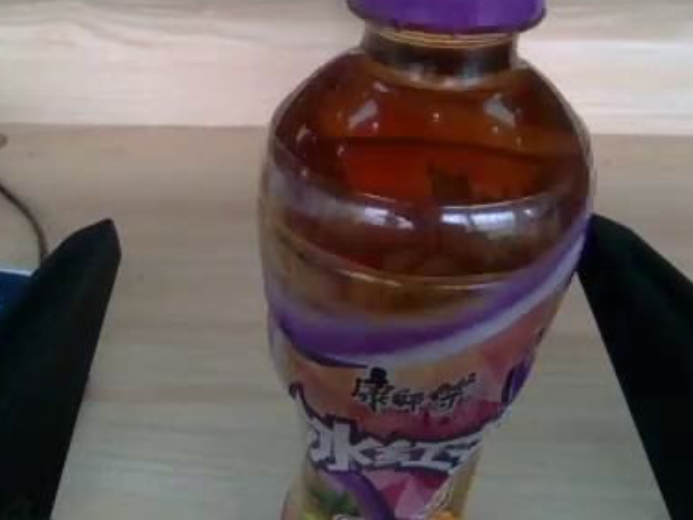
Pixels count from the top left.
<question>Is it the case that the bottle at pixel 428,279 is closer to the camera than point 179,185? Reply YES or NO.</question>
<answer>YES</answer>
<question>Order point 316,472 and point 222,338 by distance to the camera: which is closest?</question>
<answer>point 316,472</answer>
<question>Point 314,402 and point 244,260: which one is nearer to the camera?</question>
<answer>point 314,402</answer>
<question>From the camera's point of view, is point 271,461 more than 10 cm away? Reply YES or NO.</question>
<answer>YES</answer>
<question>Could you estimate how far point 647,8 is from the camera (cm)? Number only.</question>
<answer>43.8</answer>
